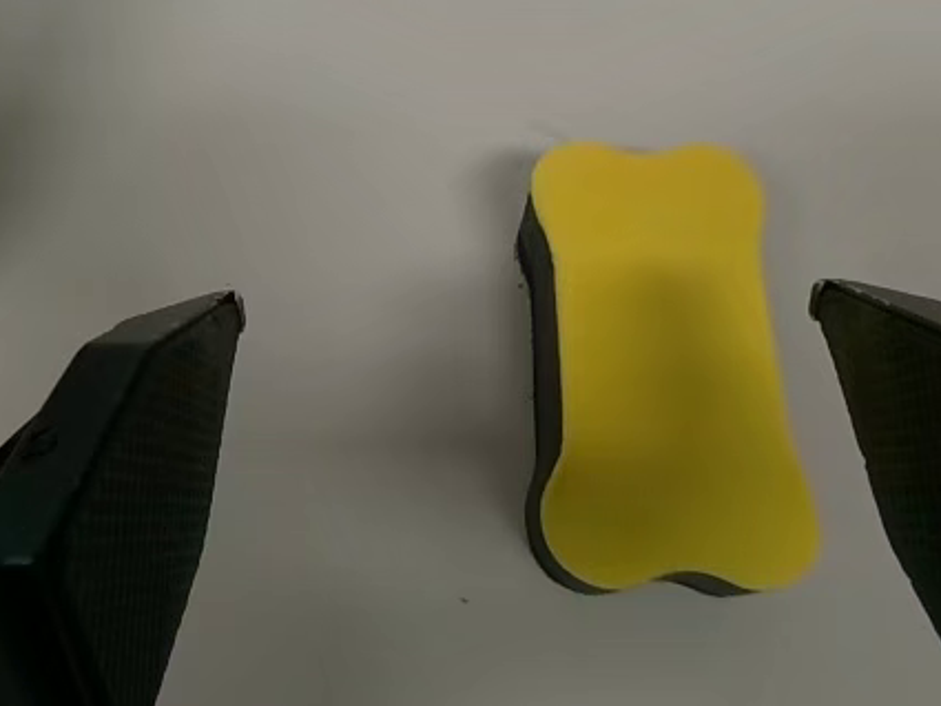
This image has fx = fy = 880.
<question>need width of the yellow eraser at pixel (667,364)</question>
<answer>Width-wise, the yellow eraser at pixel (667,364) comes in at 3.8 cm.</answer>
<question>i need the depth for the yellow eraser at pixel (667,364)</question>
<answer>The z-distance from the camera to the yellow eraser at pixel (667,364) is 13.4 cm.</answer>
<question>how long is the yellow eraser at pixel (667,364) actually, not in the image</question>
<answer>The real-world length of the yellow eraser at pixel (667,364) comes to approximately 6.9 cm.</answer>
